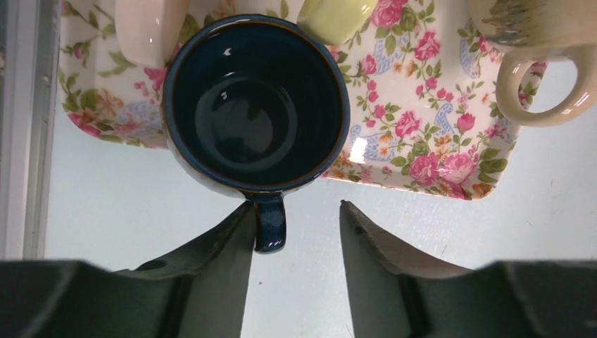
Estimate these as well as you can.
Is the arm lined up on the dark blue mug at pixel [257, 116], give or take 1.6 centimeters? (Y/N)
N
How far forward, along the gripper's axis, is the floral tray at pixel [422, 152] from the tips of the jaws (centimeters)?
around 7.5 centimeters
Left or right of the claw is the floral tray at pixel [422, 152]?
right
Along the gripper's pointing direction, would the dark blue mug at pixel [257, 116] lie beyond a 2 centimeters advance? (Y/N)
Y
